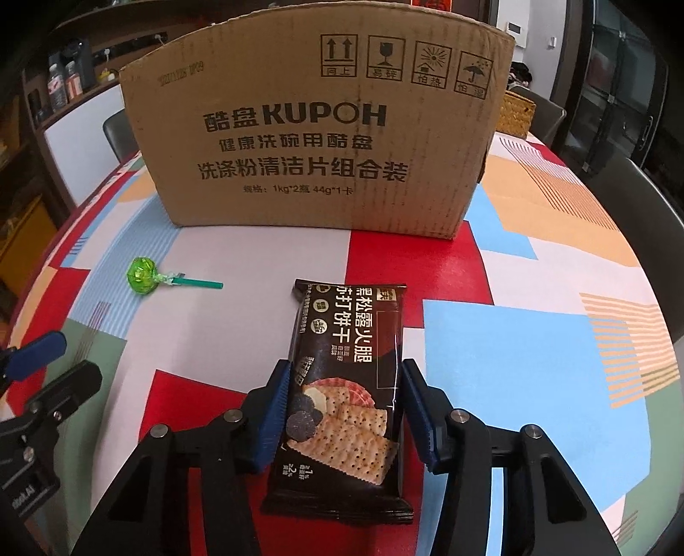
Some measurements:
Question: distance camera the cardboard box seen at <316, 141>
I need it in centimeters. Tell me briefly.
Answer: About 12.4 cm.

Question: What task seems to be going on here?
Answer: The gripper seems to be picking up or placing a packaged snack.

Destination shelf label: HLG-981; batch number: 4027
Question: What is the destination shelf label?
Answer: HLG-981

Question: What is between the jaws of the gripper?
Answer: A black packet with crackers pictured on it is between the jaws.

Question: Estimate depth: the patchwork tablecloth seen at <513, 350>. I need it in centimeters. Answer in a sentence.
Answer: The patchwork tablecloth seen at <513, 350> sits about 12.9 cm away.

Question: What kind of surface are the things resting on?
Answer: A table with a colorful patchwork-patterned cover

